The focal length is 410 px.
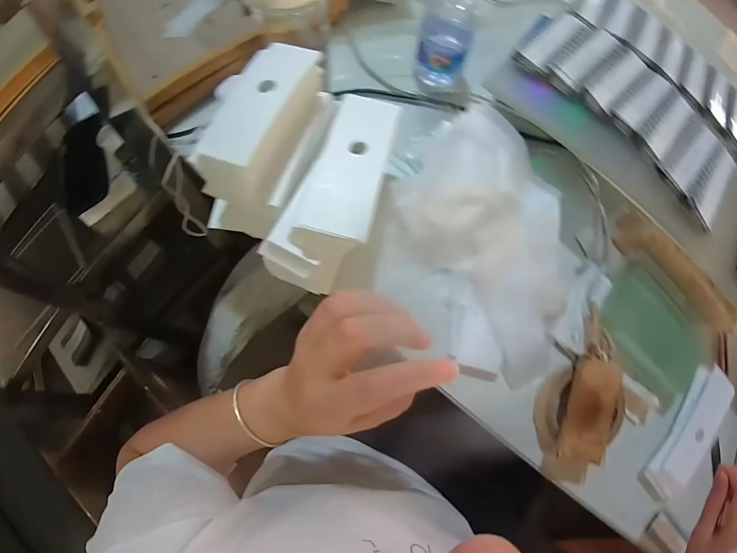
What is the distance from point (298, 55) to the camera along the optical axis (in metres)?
0.360

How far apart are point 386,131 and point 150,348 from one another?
937mm

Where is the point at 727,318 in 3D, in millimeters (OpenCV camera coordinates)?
(420, 47, 343)

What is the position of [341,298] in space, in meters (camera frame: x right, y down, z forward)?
(-0.016, 0.013, 0.244)

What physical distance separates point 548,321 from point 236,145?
0.339m

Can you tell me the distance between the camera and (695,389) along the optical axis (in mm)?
359

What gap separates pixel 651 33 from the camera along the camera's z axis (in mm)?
388

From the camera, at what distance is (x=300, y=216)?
0.352 metres

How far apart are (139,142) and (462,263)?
53.5 centimetres

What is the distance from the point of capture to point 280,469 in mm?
481

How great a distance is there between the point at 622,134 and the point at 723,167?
0.146 metres

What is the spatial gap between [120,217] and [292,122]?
37.7 centimetres

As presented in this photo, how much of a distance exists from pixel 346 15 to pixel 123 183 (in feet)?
1.303

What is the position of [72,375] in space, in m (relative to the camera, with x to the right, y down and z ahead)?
(-0.681, 0.217, 0.736)

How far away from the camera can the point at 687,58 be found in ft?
1.252

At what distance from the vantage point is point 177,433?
34.7 cm

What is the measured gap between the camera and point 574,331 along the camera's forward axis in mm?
395

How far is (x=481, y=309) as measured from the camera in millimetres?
386
